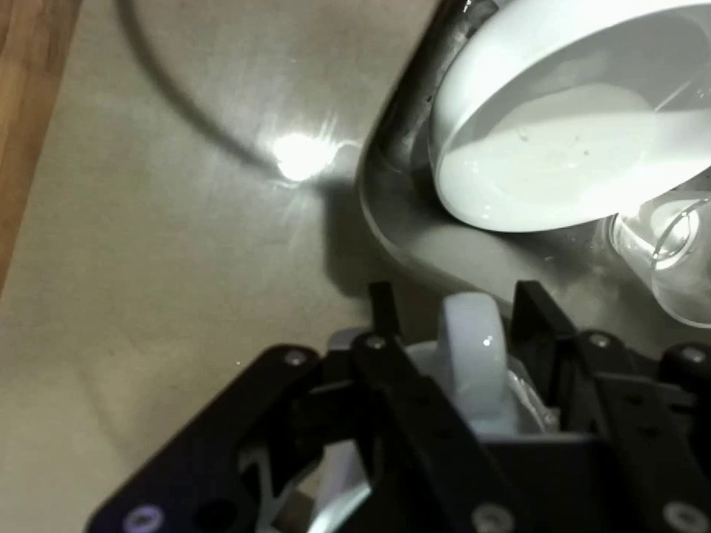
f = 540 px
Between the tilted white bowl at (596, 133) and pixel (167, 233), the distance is 21.5 cm.
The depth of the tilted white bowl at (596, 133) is 27.5 cm.
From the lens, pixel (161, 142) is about 17.5 cm away.
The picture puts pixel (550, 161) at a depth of 29.0 cm.
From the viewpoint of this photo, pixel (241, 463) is 9.1 cm away.
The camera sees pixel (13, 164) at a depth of 115.6 cm.
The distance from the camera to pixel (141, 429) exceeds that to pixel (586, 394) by 10.6 cm.
